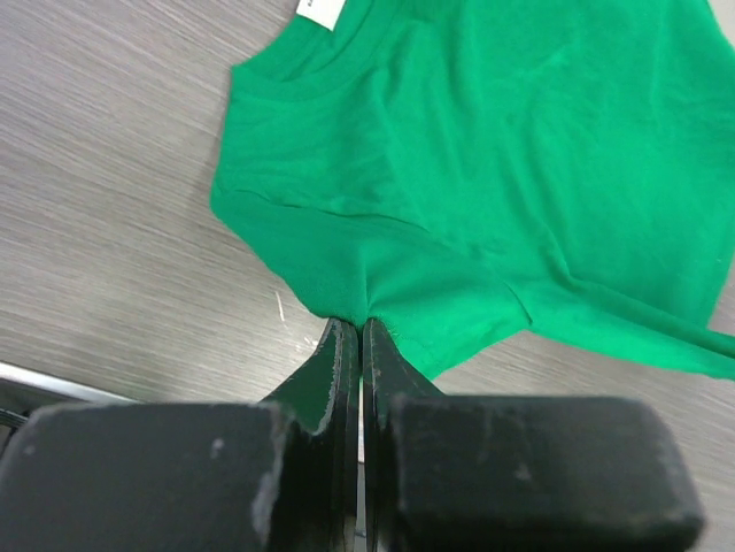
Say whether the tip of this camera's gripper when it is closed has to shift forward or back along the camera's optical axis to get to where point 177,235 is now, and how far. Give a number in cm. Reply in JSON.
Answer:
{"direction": "forward", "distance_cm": 17.9}

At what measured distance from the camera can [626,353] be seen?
0.462 metres

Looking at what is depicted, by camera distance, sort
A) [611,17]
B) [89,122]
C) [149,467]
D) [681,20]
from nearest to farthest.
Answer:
[149,467]
[89,122]
[611,17]
[681,20]

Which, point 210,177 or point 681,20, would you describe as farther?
point 681,20

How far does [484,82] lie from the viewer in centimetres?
37.9

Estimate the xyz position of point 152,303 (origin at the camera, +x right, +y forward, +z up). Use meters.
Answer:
(-0.157, 0.326, -0.018)

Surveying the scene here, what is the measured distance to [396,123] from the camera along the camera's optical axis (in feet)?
1.191

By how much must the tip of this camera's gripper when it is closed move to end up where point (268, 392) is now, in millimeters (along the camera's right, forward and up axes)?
(-76, 208, -72)

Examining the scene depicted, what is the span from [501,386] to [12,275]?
0.402 m

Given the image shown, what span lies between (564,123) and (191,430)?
0.469m

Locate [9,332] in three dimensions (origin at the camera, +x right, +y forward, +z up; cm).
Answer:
(-23.9, 29.7, -3.6)

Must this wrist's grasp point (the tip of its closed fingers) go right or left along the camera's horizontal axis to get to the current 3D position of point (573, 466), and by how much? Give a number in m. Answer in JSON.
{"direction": "right", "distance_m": 0.018}

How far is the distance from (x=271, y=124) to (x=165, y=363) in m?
0.195

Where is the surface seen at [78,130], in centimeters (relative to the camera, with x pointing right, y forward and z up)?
(-19.8, 30.4, 10.1)

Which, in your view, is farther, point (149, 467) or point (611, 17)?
point (611, 17)

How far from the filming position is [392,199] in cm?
36.2

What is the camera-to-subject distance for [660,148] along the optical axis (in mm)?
481

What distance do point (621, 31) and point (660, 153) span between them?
162 millimetres

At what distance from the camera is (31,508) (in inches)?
1.16

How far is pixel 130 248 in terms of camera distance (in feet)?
1.046

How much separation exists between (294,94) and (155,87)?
9.9 cm

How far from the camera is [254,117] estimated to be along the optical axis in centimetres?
33.7

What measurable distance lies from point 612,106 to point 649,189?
0.108 m

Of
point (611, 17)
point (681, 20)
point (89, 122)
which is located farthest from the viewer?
point (681, 20)

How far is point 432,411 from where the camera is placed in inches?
1.40

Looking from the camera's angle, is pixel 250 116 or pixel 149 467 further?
pixel 250 116

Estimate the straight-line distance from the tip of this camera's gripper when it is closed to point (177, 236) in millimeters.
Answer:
231
